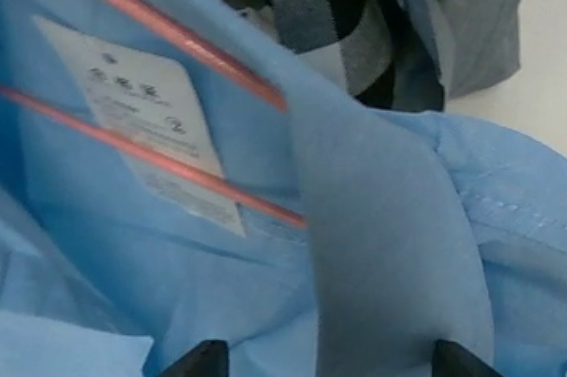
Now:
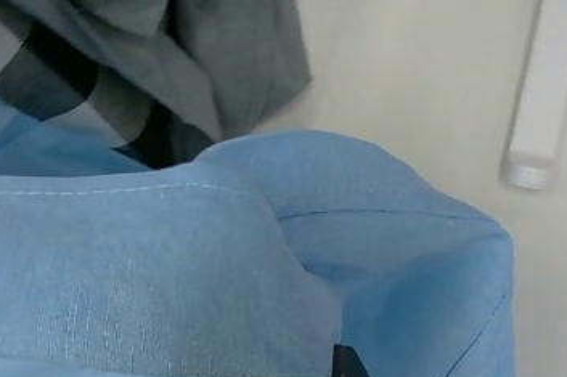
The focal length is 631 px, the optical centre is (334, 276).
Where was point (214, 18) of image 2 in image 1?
out of view
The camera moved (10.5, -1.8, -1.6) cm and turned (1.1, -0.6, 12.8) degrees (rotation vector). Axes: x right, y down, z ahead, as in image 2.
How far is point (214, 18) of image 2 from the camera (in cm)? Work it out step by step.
Match in image 1: out of view, so can't triangulate
Depth ≈ 34.0 cm
